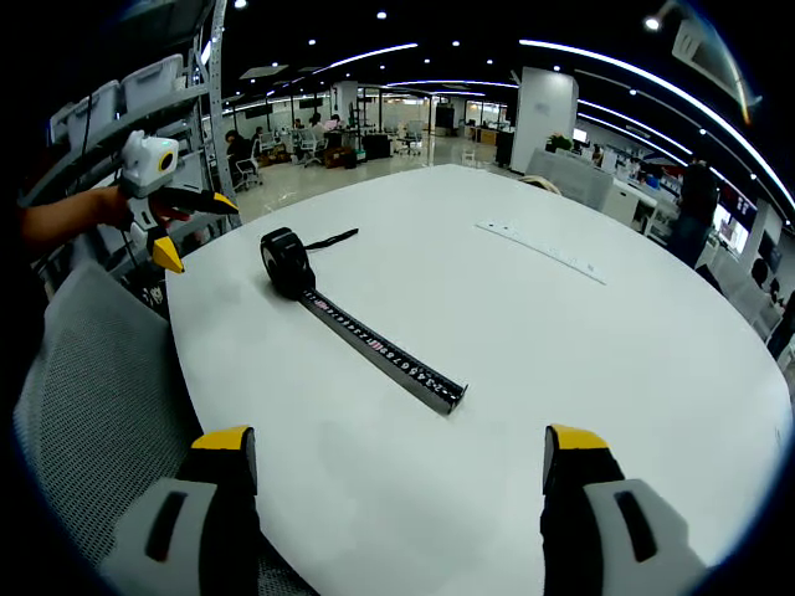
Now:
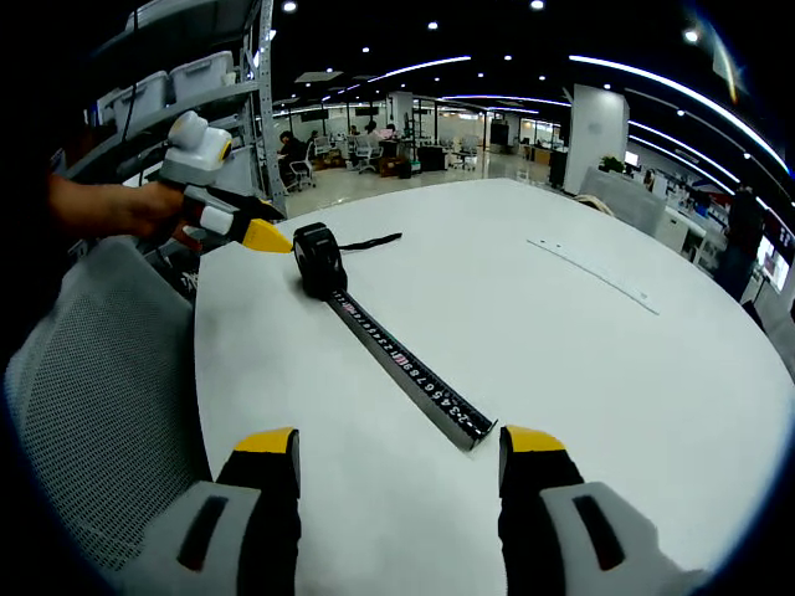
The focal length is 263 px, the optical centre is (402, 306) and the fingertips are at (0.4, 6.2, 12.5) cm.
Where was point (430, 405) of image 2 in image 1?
[409, 381]
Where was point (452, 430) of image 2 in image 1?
[431, 398]
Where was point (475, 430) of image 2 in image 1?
[450, 396]
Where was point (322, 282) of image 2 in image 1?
[293, 283]
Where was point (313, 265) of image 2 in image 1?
[283, 268]
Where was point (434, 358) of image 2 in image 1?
[404, 340]
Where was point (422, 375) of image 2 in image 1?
[397, 356]
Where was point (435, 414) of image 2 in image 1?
[414, 387]
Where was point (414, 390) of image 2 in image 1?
[393, 370]
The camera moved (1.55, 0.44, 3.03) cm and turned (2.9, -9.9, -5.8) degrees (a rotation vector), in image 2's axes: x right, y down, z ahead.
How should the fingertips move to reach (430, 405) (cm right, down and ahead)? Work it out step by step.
Same point in image 1: (409, 381)
Lens distortion: too large to triangulate
Depth ≈ 19.6 cm
Right of the camera ≈ 2.2 cm
Down from the camera ≈ 7.8 cm
Offset = (right, down, depth) − fingertips = (2.2, 7.8, 19.6) − (0.4, 6.2, 12.5) = (1.8, 1.6, 7.1) cm
Between the fingers? no
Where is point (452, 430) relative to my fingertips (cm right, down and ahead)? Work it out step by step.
Same point in image 1: (431, 398)
Lens distortion: too large to triangulate
Depth ≈ 17.9 cm
Right of the camera ≈ 3.8 cm
Down from the camera ≈ 9.3 cm
Offset = (right, down, depth) − fingertips = (3.8, 9.3, 17.9) − (0.4, 6.2, 12.5) = (3.4, 3.1, 5.4) cm
Between the fingers? no
